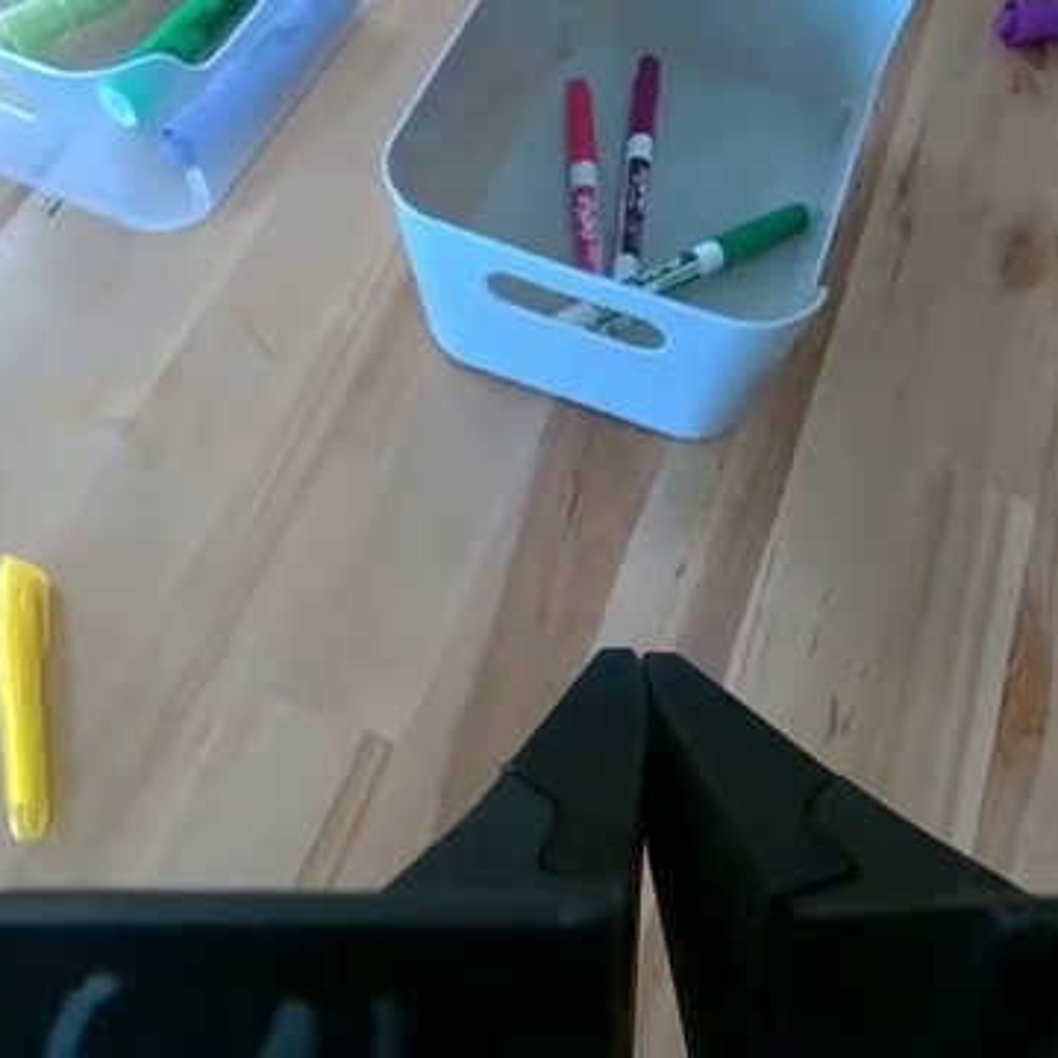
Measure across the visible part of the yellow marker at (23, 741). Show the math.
True size ≈ 8.8 cm
Opposite edges: (23, 559), (23, 844)
Apparent size = 844 − 559 = 285 px
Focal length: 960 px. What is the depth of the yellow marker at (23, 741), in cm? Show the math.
Distance = focal length × true size ÷ apparent size = 960 × 8.8 ÷ 285 = 29.6 cm
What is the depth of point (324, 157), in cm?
38.3
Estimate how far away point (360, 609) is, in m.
0.309
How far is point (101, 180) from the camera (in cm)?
34.7
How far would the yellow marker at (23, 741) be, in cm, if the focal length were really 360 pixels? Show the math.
Distance = focal length × true size ÷ apparent size = 360 × 8.8 ÷ 285 = 11.1 cm
